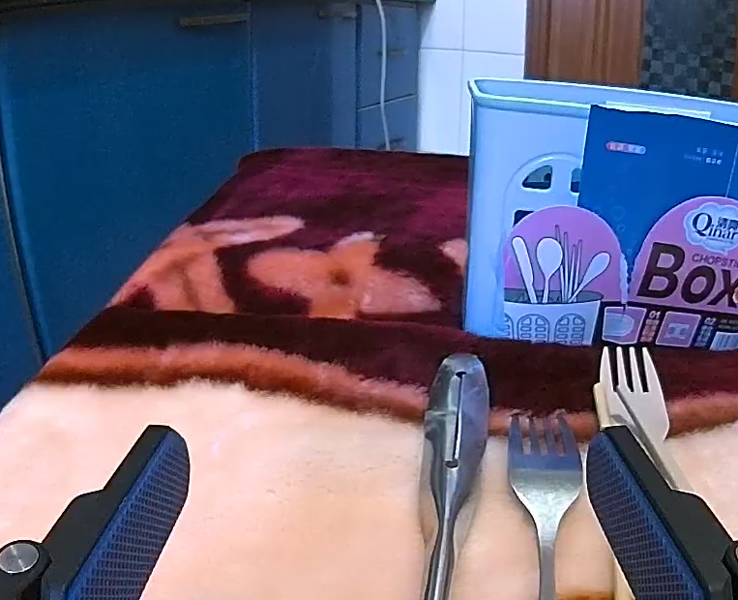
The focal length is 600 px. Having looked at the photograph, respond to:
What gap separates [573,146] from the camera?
0.217 metres

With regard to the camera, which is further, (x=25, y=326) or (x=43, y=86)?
(x=25, y=326)

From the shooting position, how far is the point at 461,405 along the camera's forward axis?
20.8cm

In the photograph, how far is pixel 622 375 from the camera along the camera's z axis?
222mm

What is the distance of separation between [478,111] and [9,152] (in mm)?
532

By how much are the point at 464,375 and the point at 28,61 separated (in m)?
0.571

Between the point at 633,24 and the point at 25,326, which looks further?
the point at 633,24

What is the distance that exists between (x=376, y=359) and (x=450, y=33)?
1.448m

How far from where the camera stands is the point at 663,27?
1.226 m

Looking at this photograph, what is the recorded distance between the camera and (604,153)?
0.214m

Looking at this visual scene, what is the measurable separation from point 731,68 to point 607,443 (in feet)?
4.927

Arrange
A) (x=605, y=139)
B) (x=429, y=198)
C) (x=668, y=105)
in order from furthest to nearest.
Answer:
(x=429, y=198)
(x=668, y=105)
(x=605, y=139)

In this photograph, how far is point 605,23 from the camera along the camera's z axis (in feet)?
4.194

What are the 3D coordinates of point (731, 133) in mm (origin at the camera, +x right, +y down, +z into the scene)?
(143, -65, 198)

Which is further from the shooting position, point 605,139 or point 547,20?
point 547,20

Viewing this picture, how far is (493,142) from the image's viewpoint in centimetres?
22.8

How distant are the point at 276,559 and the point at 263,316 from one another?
0.137m

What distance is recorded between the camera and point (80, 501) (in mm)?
84

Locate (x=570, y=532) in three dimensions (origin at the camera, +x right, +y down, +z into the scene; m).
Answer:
(0.058, 0.069, 0.160)

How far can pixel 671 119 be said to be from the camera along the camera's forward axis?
202 millimetres

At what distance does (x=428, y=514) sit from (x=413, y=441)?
3.3cm

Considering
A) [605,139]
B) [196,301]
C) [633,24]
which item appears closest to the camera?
[605,139]

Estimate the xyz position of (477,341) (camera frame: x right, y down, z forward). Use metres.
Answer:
(0.047, 0.018, 0.259)
